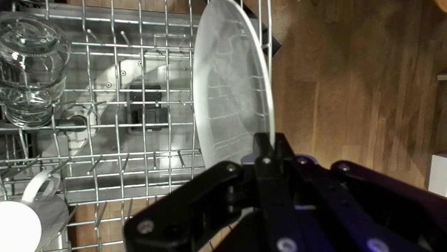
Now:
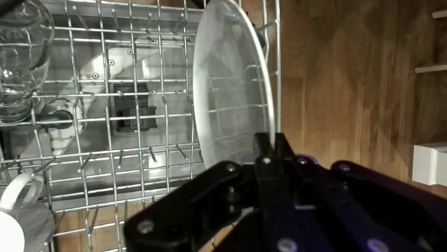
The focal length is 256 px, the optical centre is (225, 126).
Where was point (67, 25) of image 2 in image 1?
[85, 41]
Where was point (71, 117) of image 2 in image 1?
[86, 122]
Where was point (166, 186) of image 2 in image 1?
[169, 186]
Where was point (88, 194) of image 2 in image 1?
[99, 191]
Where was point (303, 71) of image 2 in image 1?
[317, 75]
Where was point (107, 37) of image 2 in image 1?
[119, 51]
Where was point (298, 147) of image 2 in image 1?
[308, 151]
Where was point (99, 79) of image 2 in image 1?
[111, 89]
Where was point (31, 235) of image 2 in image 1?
[48, 225]
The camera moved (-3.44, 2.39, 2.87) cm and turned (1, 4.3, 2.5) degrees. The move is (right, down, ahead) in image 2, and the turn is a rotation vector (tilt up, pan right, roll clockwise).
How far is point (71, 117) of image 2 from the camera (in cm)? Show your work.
Same point in image 1: (86, 122)
Lens distortion: small
With the camera's turn undone = (86, 122) rotated by (-1, -4.3, -2.5) degrees = (60, 133)
Shift in y = 133 - 117 = 16 px
Pixels from centre = 133 - 126 = 7 px
Depth = (focal length * move down - pixels from centre * move ahead) / shift = (256 * 2.39 - 7 * 2.87) / 16 = (611.84 - 20.09) / 16 = 591.75 / 16 = 37.0 cm
